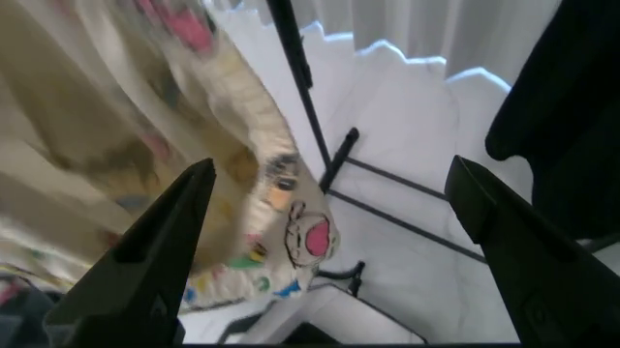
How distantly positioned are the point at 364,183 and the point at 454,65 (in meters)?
0.58

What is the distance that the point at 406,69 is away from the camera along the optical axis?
1303 millimetres

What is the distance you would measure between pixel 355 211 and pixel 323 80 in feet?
2.01

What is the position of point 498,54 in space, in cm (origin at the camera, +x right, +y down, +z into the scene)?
(67.0, -42.0, 109.3)

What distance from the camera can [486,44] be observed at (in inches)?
42.95

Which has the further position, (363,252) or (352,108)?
(352,108)

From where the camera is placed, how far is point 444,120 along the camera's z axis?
3.819ft

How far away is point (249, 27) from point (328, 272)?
1.29 m

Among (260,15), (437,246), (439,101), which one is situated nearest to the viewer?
(437,246)

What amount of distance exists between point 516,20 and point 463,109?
318 millimetres

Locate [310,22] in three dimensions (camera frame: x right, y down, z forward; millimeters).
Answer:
(14, -720, 1489)

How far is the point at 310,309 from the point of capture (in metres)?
0.72

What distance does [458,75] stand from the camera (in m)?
1.22

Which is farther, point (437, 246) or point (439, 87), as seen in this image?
point (439, 87)

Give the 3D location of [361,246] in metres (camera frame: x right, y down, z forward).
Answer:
(0.176, 0.234, 1.022)

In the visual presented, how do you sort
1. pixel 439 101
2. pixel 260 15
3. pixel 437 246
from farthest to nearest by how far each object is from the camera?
pixel 260 15 > pixel 439 101 > pixel 437 246

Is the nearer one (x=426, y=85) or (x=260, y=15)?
(x=426, y=85)

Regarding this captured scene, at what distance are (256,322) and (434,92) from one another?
1031 millimetres

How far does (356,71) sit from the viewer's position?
135.5 centimetres

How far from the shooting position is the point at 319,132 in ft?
3.07

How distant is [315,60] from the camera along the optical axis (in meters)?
1.43

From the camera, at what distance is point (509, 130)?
0.64m

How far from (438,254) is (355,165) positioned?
16.13 inches
